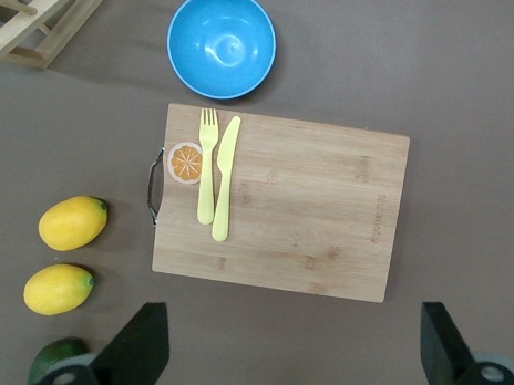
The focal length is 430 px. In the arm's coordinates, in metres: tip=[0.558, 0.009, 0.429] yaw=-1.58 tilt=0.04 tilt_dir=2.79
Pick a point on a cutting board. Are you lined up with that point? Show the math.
Cutting board: pixel (317, 188)
Where the gripper would land: (319, 154)
Offset right in the picture ≈ -0.004 m
Offset up in the picture ≈ -0.046 m
Picture right, in the arm's axes = (cos(yaw), sin(yaw)) = (cos(-1.58), sin(-1.58)) = (-0.009, -1.000)
Picture up, in the arm's axes = (-sin(yaw), cos(yaw)) = (1.000, -0.009)
Move = offset right · picture right + offset up · picture up = -0.004 · (-0.009, -1.000) + (-0.046) · (1.000, -0.009) = (-0.046, 0.004) m
Goal = tip + move = (0.558, 0.009) + (-0.046, 0.004) = (0.512, 0.013) m
Distance to move = √((-0.046)² + 0.004²) = 0.046 m
Lined up (within 0.02 m)? 0.046 ≥ 0.02, so no
